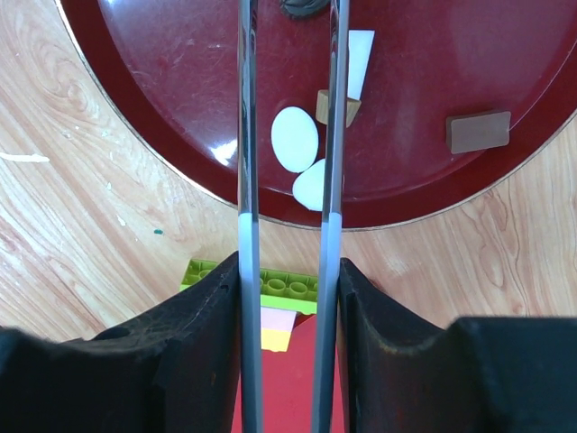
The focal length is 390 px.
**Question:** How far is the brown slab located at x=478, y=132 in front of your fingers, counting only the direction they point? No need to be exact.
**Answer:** Something like 11 centimeters.

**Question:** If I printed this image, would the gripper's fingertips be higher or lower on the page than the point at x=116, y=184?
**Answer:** In the image, the gripper's fingertips appear lower than the point at x=116, y=184.

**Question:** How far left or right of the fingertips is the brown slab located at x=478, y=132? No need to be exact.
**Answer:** 11 centimeters right, approximately.

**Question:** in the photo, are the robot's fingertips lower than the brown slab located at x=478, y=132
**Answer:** Yes.

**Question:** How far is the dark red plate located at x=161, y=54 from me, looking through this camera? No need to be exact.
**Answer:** Roughly 22 centimeters from the viewpoint.

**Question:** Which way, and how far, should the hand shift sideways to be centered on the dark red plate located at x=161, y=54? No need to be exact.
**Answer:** Close to 8 centimeters left.

